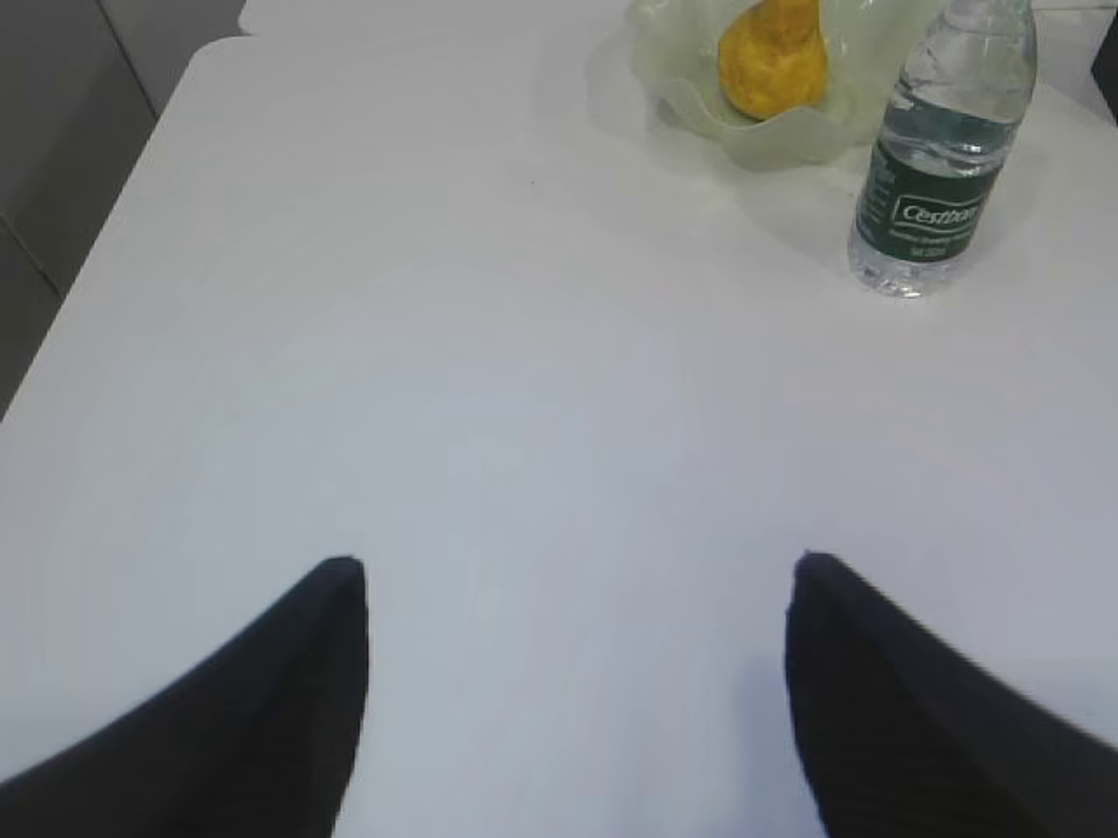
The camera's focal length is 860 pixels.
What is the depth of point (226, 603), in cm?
37.2
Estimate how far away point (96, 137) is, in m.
1.227
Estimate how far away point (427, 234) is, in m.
0.518
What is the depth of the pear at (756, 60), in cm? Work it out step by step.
Physical size ≈ 6.6 cm
Opposite edges: (718, 60), (827, 60)
Size in pixels = 827 - 718 = 109 px
Distance = focal length × physical size / size in pixels = 860 × 6.6 / 109 = 52.1 cm
